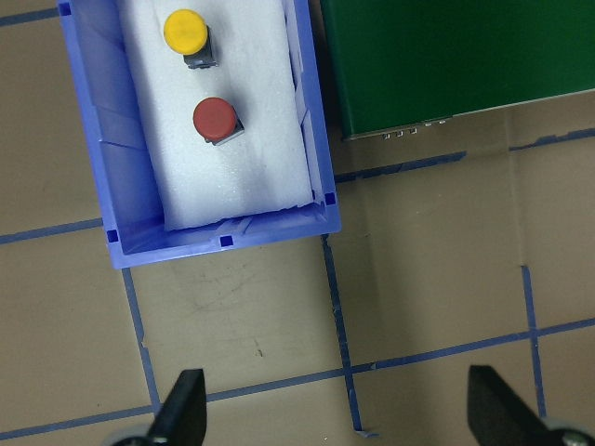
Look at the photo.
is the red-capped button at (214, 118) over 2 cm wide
Yes.
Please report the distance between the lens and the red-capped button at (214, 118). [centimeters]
39.2
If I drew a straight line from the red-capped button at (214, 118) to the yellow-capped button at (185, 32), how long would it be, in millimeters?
79
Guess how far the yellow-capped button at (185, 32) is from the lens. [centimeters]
38.3
